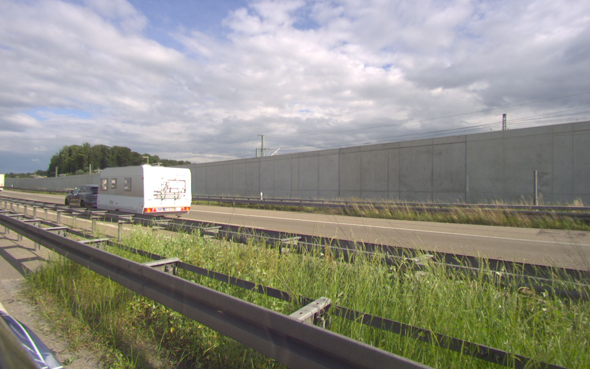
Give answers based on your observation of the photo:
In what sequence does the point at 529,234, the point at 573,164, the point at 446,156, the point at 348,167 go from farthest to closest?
the point at 348,167
the point at 446,156
the point at 573,164
the point at 529,234

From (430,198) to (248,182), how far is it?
1956 centimetres

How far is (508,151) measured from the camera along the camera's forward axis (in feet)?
67.3

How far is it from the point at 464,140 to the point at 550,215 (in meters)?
8.71

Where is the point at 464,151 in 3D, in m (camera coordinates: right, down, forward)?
(11.47, -2.20, 22.12)

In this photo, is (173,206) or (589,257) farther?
(173,206)

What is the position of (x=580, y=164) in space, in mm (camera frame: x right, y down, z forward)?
(15903, -1093, 18377)

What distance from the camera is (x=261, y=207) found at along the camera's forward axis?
1077 inches

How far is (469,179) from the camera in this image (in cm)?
2190

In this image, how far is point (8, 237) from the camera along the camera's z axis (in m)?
9.15

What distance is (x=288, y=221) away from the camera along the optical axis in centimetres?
1557

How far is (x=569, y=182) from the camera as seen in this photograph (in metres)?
18.7

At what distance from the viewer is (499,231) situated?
1247 cm

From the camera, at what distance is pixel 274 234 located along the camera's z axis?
1083cm

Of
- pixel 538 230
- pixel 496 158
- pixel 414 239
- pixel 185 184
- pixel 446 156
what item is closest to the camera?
pixel 414 239

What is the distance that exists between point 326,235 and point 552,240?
6.92 m

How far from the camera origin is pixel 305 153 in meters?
30.8

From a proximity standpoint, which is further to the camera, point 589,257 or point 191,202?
point 191,202

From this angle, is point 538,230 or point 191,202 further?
point 538,230

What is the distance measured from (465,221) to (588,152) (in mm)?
8616

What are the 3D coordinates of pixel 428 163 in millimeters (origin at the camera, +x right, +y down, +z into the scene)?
(9641, -1463, 23611)

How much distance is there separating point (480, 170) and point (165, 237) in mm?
20120

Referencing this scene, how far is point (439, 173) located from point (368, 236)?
49.5 feet
